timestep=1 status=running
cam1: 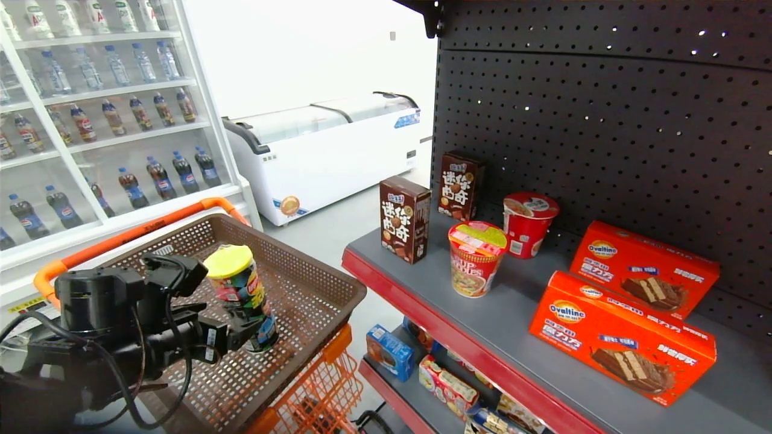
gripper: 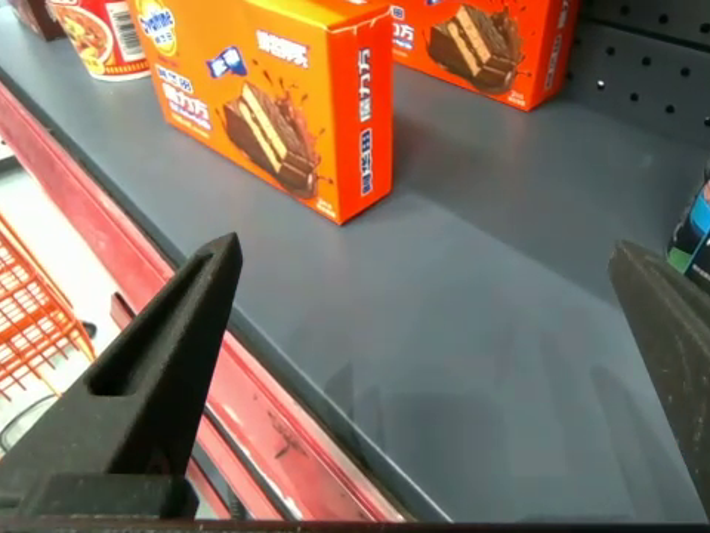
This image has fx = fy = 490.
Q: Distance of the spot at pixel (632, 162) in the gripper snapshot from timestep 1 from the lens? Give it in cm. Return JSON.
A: {"answer_cm": 30.9}
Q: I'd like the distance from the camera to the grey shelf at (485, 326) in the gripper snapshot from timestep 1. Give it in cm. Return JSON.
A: {"answer_cm": 22.7}
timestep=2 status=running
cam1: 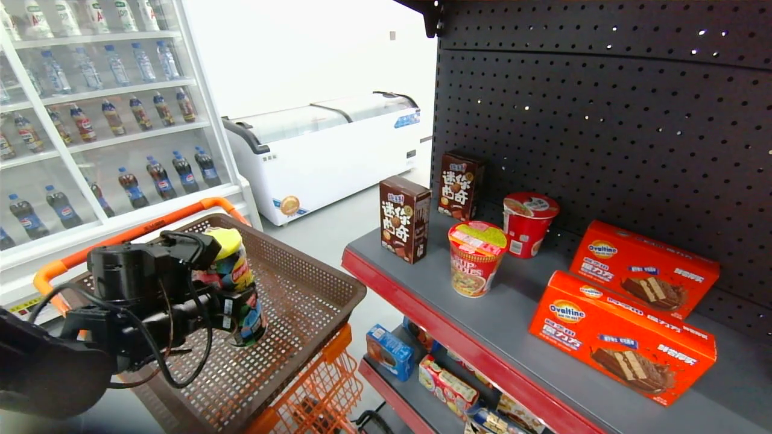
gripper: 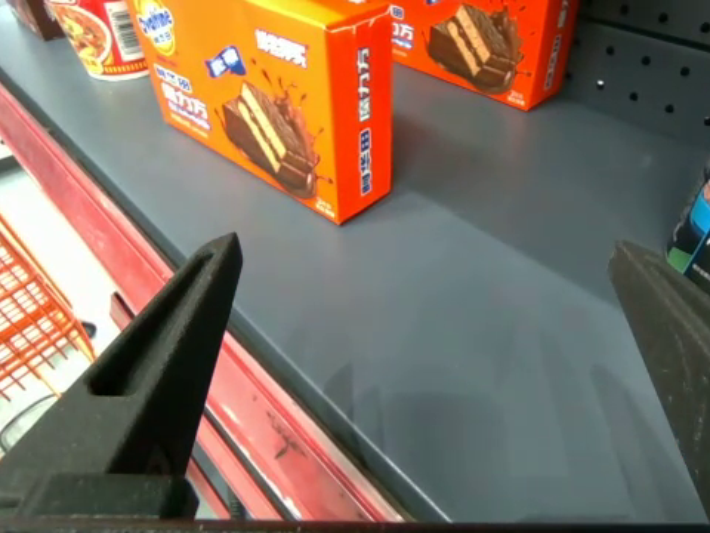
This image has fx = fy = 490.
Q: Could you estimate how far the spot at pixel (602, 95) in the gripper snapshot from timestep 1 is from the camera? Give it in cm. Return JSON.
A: {"answer_cm": 35.0}
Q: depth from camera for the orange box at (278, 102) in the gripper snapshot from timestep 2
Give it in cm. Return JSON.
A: {"answer_cm": 25.9}
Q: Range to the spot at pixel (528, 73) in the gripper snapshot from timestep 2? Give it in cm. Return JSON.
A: {"answer_cm": 34.1}
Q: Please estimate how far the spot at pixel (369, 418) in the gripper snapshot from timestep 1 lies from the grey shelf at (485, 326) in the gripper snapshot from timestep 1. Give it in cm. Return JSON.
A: {"answer_cm": 7.3}
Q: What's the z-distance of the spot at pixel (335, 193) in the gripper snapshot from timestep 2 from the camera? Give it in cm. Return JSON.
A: {"answer_cm": 26.4}
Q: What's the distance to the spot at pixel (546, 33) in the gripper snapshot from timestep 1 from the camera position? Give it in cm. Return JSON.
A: {"answer_cm": 32.1}
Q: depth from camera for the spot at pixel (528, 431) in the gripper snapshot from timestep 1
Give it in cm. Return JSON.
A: {"answer_cm": 18.9}
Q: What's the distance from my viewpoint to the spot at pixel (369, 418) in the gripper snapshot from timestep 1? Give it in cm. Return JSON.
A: {"answer_cm": 19.6}
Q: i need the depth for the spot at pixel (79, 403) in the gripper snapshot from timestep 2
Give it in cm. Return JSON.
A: {"answer_cm": 7.7}
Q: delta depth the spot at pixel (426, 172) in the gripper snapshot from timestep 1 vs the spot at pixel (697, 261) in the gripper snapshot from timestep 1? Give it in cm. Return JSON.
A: {"answer_cm": 9.8}
